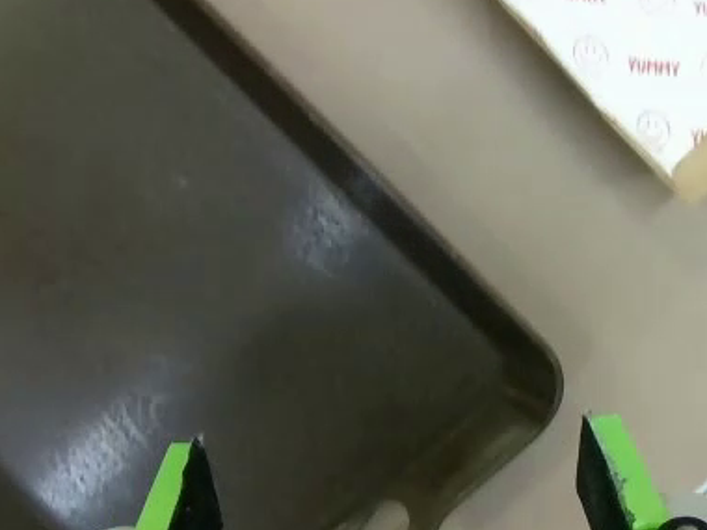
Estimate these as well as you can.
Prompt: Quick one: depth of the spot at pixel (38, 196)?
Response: The camera is 29.9 centimeters from the spot at pixel (38, 196).

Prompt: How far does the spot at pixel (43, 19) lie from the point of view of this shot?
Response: It's roughly 28.4 centimeters from the lens.

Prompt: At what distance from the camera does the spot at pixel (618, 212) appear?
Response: Estimated at 28.5 centimeters.

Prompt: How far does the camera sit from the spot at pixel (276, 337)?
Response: Roughly 30.2 centimeters from the viewpoint.

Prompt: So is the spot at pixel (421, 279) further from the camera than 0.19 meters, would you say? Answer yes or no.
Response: Yes

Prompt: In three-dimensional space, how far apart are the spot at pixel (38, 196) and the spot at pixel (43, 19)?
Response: 8.5 centimeters

